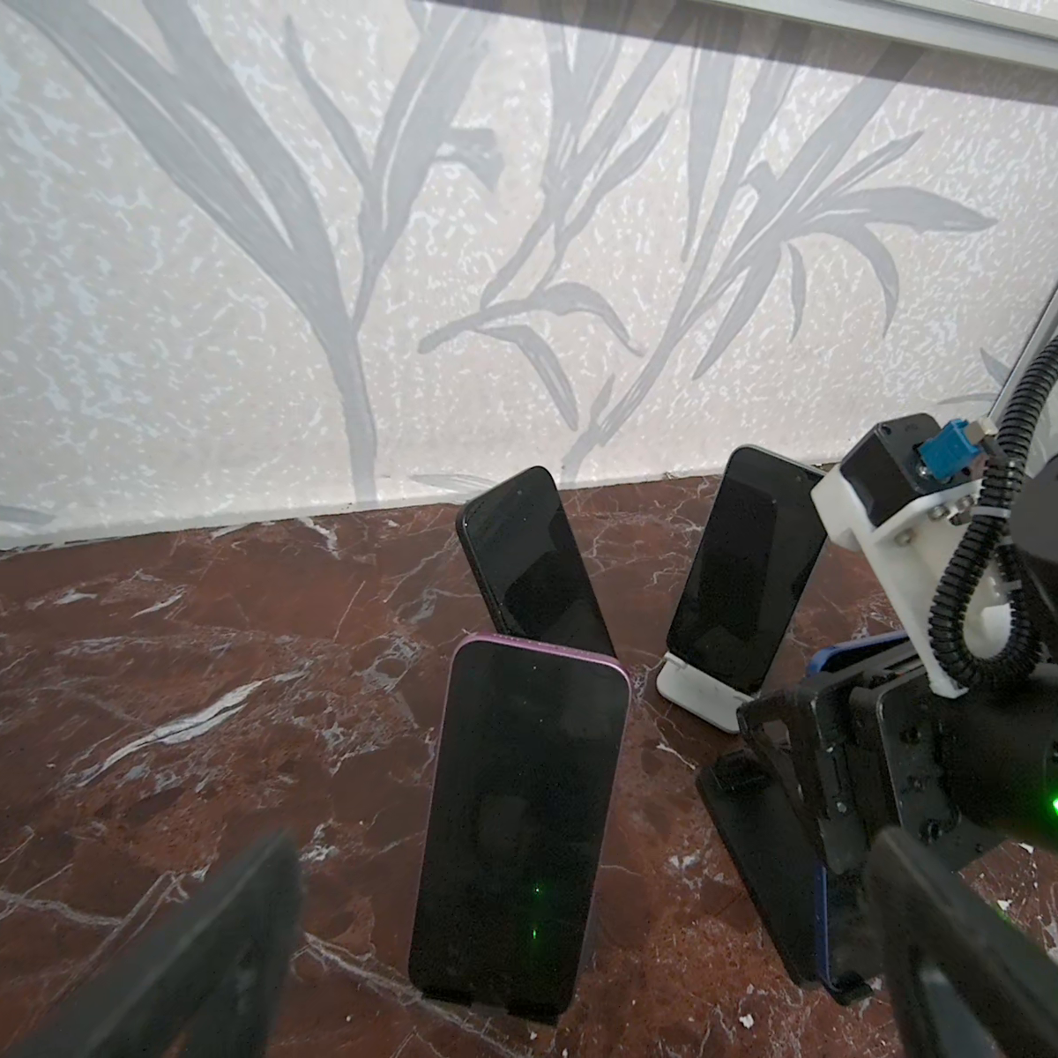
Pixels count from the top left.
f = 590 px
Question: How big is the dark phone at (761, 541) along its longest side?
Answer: close to 5.7 inches

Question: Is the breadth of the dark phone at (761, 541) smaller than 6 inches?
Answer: yep

